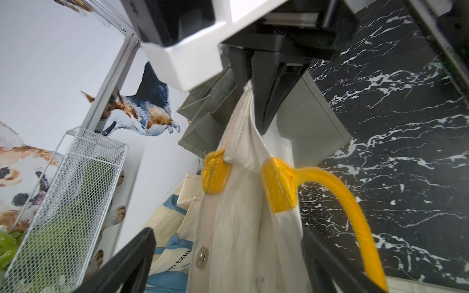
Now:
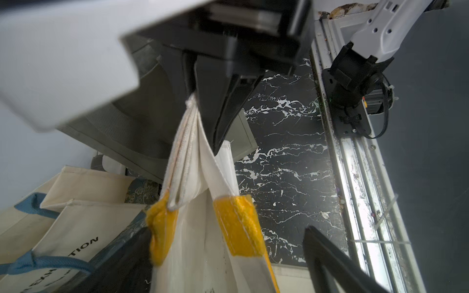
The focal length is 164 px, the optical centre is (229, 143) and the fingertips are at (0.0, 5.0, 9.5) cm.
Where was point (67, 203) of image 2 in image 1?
[192, 199]
